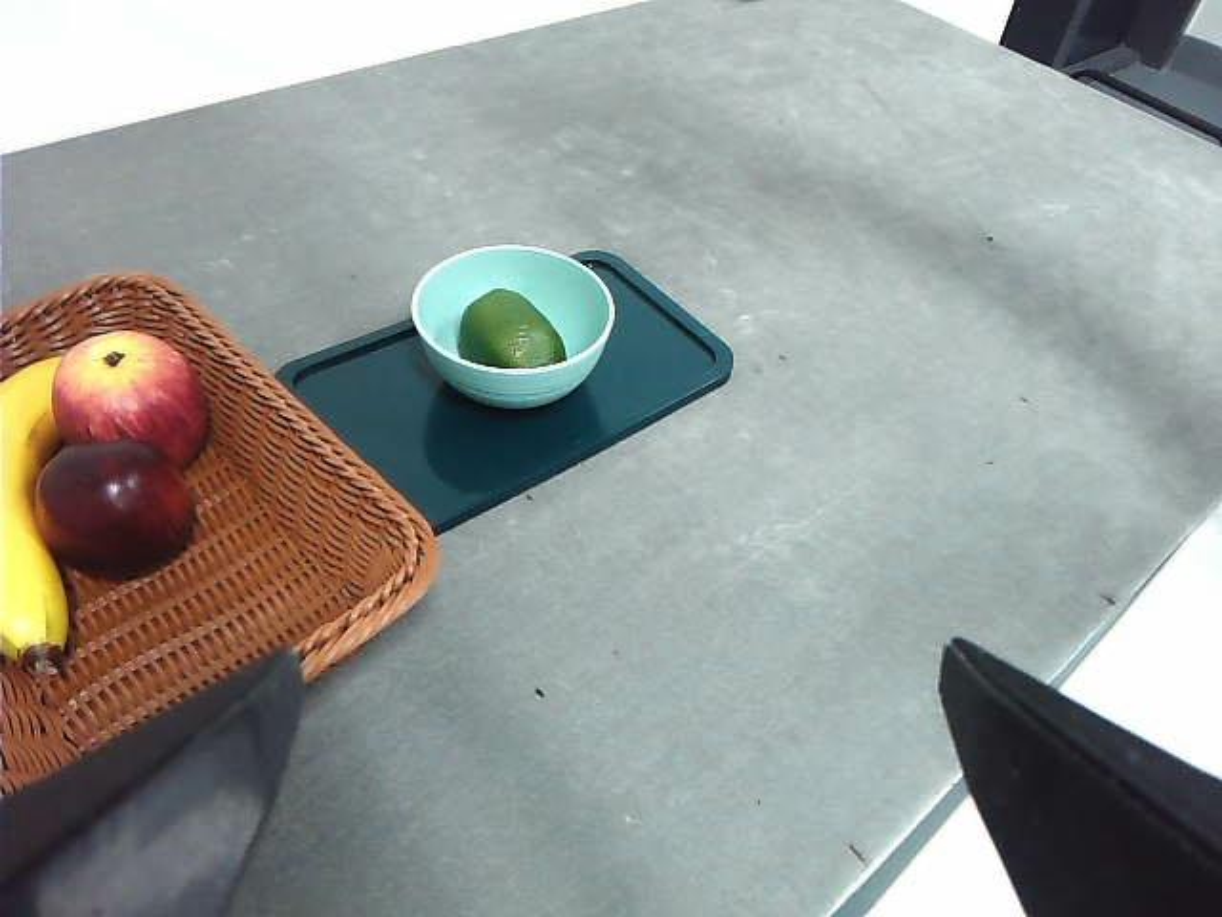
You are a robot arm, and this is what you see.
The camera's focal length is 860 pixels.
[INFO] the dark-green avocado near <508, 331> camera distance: 20.8 in
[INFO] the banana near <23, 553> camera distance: 15.4 in
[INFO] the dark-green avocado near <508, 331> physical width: 2.3 in
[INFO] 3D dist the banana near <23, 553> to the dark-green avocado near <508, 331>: 10.7 in
